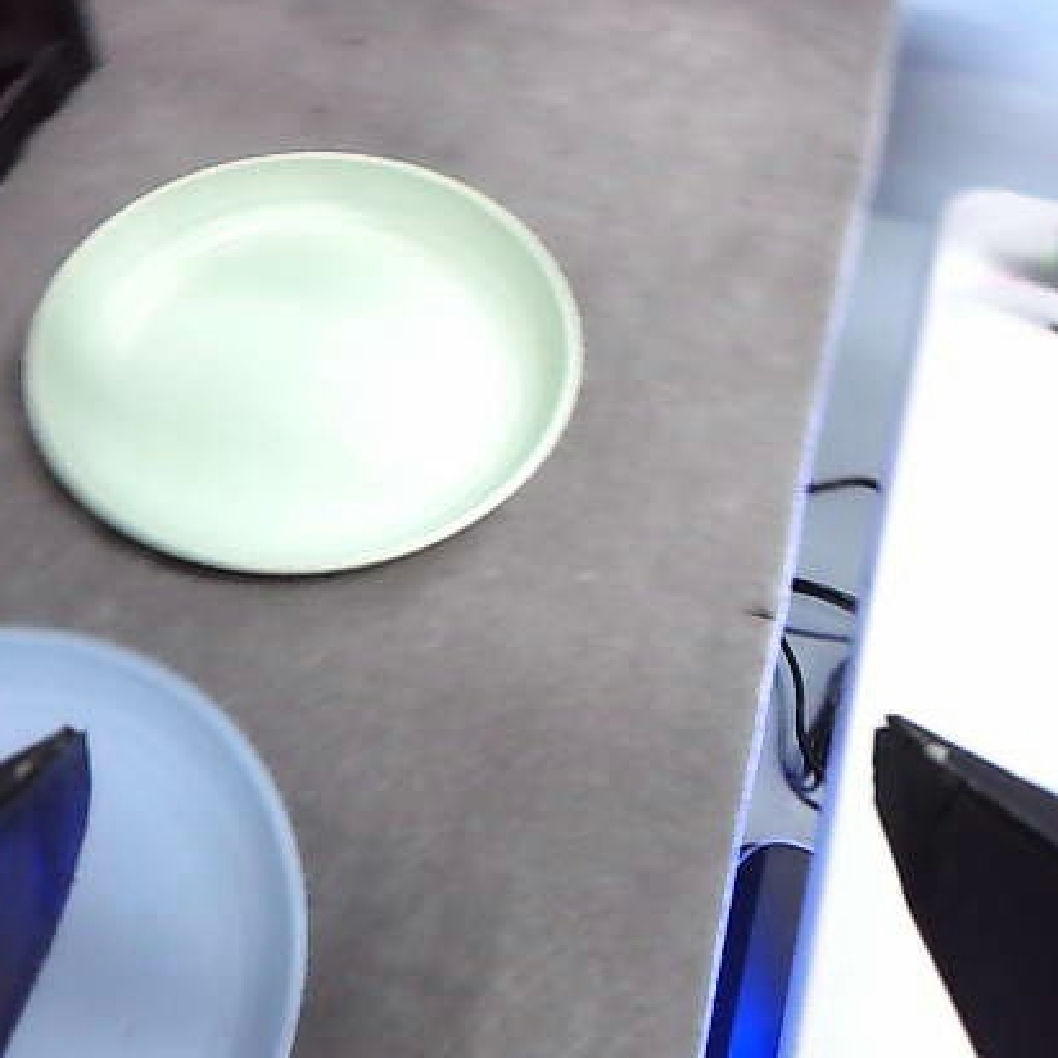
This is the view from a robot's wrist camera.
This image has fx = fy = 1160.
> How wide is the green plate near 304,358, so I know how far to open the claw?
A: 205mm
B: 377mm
A: 205mm
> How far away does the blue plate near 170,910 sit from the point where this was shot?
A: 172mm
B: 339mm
B: 339mm
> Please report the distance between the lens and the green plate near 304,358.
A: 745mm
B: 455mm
B: 455mm
